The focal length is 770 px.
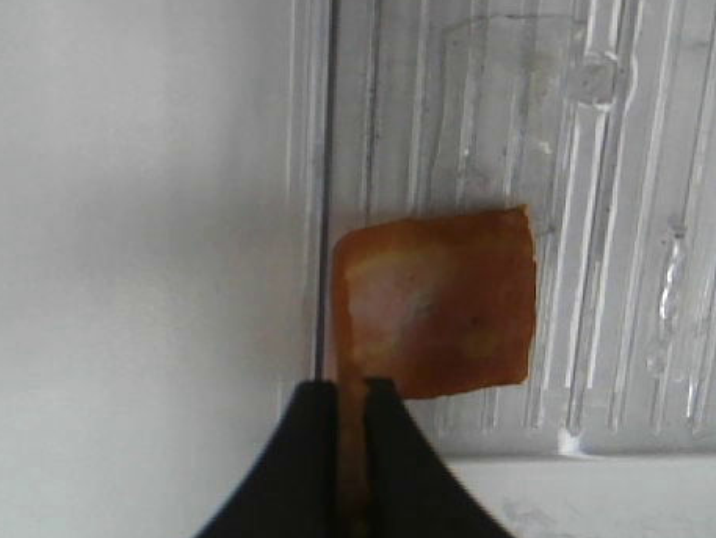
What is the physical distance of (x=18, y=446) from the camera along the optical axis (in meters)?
0.18

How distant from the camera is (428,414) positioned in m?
0.19

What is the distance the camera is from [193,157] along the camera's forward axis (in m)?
0.16

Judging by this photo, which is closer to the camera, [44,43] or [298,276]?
[44,43]

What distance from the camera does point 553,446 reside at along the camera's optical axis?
197 mm

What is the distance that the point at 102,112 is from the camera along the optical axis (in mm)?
158

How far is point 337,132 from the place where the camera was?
167mm

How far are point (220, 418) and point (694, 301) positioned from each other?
0.384 ft

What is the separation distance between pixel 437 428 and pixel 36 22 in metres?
0.13

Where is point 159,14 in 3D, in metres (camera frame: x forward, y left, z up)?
(0.155, 0.040, 0.052)

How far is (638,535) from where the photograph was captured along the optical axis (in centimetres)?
17.5

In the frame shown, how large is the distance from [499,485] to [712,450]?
0.06 m

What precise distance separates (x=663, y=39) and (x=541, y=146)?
0.04 m

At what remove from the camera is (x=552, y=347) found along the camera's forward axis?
0.620 ft

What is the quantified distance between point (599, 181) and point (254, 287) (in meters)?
0.08

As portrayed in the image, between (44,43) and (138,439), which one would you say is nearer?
(44,43)

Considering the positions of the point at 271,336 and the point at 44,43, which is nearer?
the point at 44,43

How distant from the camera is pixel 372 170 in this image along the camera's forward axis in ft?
0.56

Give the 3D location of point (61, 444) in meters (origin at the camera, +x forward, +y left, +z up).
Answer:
(0.177, 0.067, -0.040)

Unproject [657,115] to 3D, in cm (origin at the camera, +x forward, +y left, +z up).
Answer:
(17.6, -6.7, 3.5)

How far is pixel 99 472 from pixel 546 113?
0.428 ft
